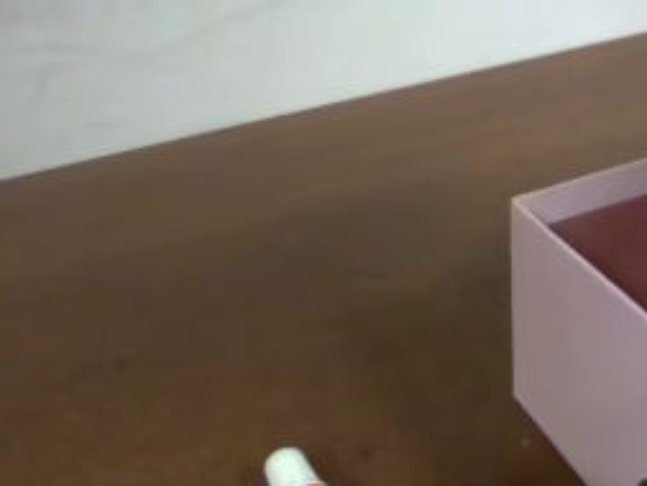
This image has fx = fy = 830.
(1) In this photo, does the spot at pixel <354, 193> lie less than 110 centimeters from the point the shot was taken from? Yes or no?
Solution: yes
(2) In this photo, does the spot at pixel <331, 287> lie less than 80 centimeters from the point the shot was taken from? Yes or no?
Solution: yes
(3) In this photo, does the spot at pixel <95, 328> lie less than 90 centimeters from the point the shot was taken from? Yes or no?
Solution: yes
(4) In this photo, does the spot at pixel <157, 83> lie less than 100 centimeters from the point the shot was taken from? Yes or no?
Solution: yes
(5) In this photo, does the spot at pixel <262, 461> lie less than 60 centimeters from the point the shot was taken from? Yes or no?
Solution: yes
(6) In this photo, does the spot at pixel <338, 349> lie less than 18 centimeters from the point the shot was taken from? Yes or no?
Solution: no
